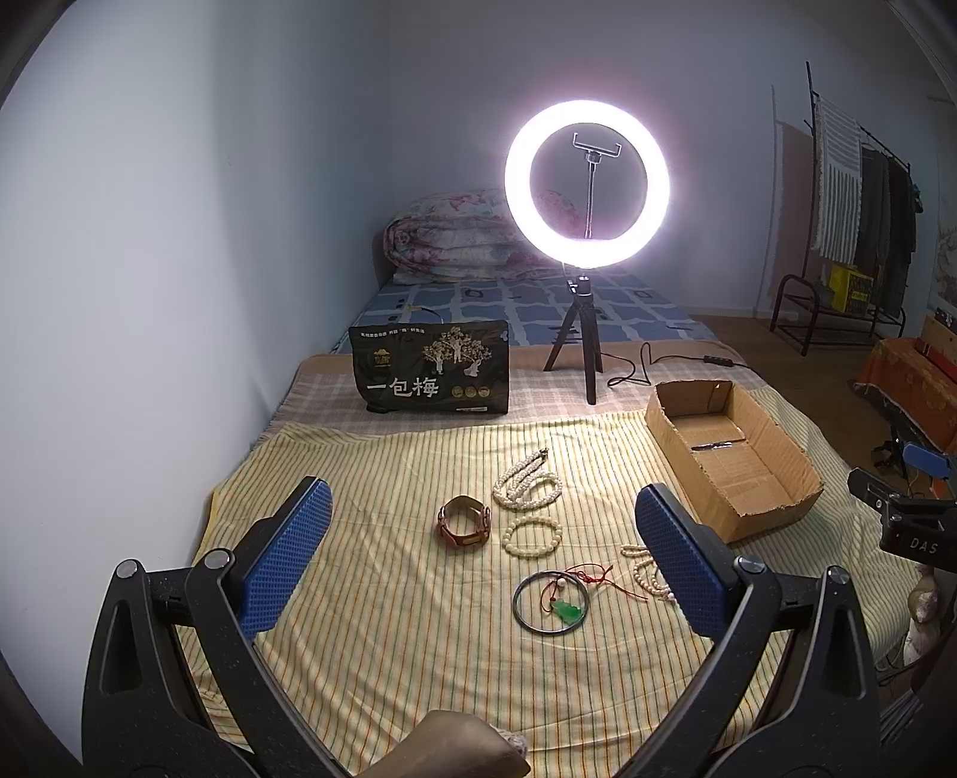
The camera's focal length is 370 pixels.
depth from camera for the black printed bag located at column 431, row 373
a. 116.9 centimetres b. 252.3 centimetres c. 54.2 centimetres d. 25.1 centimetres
c

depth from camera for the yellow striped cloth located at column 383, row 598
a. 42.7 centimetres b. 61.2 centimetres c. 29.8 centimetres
c

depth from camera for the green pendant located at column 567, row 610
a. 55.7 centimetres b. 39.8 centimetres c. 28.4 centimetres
c

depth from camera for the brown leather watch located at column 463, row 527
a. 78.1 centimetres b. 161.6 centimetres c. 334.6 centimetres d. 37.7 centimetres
d

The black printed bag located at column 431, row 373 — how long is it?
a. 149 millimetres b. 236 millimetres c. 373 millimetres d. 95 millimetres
b

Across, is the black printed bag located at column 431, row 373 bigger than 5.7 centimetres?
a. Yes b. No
a

